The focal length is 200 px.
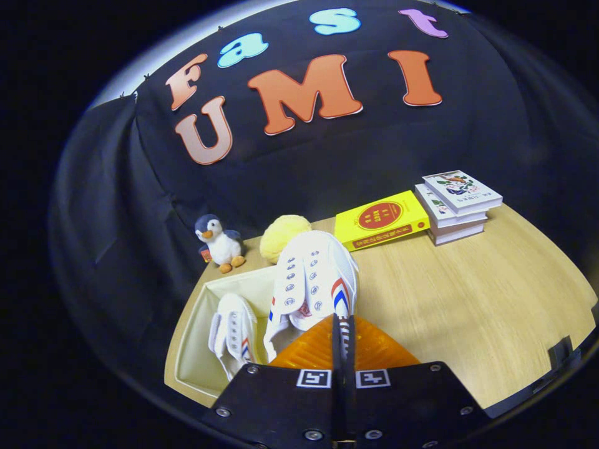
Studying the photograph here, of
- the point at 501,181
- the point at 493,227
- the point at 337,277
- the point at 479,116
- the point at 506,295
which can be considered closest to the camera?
the point at 337,277

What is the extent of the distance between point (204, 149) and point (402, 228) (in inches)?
32.64

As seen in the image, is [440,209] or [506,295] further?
[440,209]

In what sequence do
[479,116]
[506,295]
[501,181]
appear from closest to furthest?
[506,295]
[479,116]
[501,181]

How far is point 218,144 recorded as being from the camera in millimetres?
732

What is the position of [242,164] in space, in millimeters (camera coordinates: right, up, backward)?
(-237, 269, -768)

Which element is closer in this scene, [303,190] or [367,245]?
[367,245]

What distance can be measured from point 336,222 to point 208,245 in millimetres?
439

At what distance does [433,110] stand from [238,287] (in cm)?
83.1

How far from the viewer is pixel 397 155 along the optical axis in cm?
61.7

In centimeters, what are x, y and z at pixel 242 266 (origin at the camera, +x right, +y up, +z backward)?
(-19.8, -15.9, -66.5)

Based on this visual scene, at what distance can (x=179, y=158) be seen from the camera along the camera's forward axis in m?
0.81

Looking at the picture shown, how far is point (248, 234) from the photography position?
974mm

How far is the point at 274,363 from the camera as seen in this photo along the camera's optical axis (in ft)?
0.27

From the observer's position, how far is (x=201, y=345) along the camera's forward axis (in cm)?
26.7

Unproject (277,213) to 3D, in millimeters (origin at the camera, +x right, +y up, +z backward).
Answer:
(-95, 53, -860)

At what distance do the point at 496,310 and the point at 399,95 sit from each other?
29.46 inches

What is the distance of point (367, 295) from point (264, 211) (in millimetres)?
613

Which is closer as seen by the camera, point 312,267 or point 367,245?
point 312,267

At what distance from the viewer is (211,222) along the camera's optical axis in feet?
2.01

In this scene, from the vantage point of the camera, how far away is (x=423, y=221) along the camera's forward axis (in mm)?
433

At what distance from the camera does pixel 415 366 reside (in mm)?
55

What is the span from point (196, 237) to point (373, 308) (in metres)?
1.00
